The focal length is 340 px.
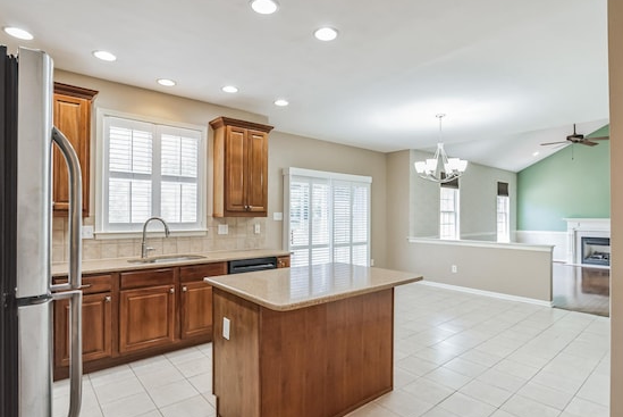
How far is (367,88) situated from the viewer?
366 centimetres

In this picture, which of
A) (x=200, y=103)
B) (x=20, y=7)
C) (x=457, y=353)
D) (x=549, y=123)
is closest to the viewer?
(x=20, y=7)

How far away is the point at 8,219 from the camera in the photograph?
0.85 metres

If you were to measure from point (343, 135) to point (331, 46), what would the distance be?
3.05m

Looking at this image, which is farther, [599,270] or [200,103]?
[599,270]

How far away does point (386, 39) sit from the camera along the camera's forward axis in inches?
103

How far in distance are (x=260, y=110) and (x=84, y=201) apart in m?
2.25

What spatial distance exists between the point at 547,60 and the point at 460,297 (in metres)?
3.78

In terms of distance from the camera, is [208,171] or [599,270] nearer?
[208,171]

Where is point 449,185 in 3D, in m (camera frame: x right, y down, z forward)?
(3.18, -0.51, 7.81)

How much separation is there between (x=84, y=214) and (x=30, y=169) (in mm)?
2727

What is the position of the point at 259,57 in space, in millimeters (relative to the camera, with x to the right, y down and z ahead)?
(-442, -1283, 2966)

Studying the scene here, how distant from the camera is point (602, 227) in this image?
894 centimetres

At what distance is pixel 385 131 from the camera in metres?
5.42

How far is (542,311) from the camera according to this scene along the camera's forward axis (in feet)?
15.3

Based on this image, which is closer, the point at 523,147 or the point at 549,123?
the point at 549,123

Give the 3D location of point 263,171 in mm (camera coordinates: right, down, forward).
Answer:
(-589, -462, 4286)

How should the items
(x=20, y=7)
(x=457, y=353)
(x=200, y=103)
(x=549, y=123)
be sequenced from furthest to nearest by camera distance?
1. (x=549, y=123)
2. (x=200, y=103)
3. (x=457, y=353)
4. (x=20, y=7)

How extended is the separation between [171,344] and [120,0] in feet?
9.29

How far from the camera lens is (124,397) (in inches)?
99.4

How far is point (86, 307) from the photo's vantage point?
9.31 ft

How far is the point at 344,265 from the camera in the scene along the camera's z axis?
2.99 metres

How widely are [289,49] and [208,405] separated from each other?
109 inches
